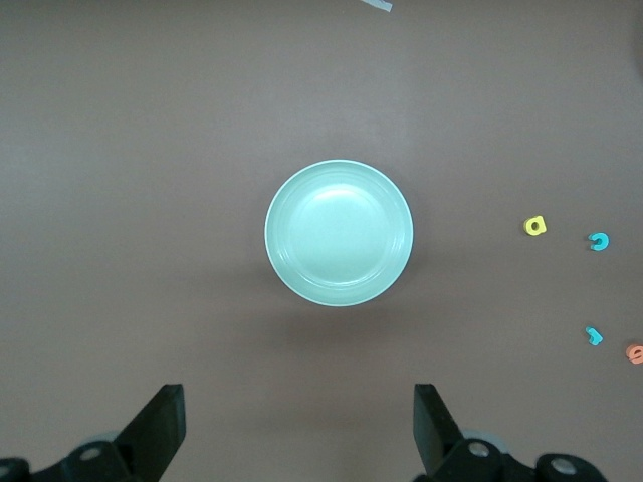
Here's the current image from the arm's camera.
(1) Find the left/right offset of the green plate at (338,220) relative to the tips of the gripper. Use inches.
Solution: 1.1 in to the right
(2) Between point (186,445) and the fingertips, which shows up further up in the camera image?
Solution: the fingertips
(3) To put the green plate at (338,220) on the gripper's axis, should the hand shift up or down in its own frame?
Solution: up
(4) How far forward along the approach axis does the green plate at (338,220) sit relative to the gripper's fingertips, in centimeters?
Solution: 37.5 cm
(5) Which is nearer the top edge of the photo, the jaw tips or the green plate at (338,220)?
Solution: the green plate at (338,220)
